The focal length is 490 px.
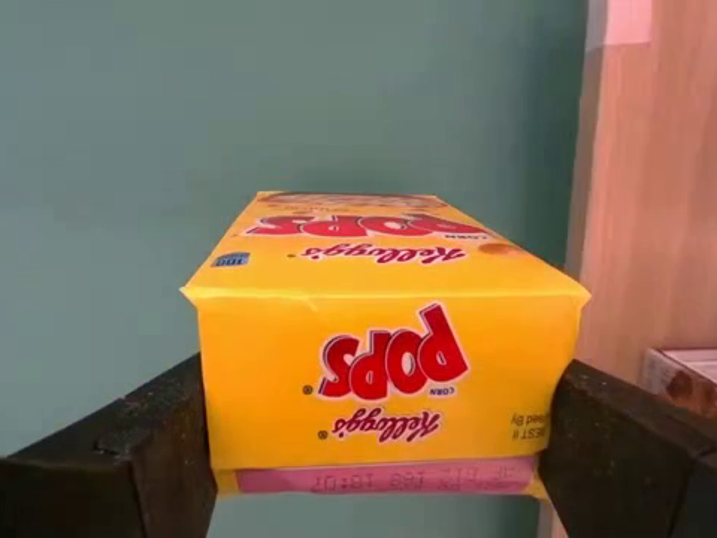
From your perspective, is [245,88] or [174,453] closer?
[174,453]

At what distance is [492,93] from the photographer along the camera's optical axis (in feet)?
0.67

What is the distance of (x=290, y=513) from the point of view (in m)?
0.24

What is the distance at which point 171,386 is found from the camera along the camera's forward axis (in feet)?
0.26

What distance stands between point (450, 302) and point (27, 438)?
9.49 inches

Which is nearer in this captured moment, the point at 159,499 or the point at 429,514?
the point at 159,499

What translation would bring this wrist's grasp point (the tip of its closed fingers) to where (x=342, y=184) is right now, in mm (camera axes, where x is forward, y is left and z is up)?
(100, 11, 57)

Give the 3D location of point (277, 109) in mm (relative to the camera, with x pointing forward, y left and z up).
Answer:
(200, 34, 66)

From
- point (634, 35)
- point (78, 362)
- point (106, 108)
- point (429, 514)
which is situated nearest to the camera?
point (634, 35)

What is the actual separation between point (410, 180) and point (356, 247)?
11.6cm

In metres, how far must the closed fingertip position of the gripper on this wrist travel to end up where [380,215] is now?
0.05

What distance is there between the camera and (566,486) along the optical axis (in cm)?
8.4

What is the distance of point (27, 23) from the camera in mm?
184

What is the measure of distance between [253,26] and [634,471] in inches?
7.60

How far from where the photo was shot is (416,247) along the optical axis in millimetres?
104

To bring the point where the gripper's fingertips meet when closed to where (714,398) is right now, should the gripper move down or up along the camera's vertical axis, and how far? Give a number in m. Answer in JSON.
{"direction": "down", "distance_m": 0.021}

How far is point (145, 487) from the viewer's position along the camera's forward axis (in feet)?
0.20

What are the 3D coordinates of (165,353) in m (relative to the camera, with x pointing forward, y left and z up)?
(0.221, 0.091, -0.039)

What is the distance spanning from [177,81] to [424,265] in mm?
154

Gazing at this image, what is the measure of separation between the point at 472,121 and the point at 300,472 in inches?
6.62

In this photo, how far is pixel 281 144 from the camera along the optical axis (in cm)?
20.3

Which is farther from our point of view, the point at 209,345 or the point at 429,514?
the point at 429,514

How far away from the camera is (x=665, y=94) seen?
16.8 centimetres

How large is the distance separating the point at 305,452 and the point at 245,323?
25mm

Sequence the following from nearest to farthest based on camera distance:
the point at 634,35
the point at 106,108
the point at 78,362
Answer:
the point at 634,35 < the point at 106,108 < the point at 78,362

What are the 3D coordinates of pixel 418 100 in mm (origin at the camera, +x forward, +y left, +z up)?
(203, -25, 70)

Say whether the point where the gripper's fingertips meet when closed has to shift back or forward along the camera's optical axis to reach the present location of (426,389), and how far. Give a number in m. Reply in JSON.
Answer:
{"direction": "back", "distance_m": 0.028}
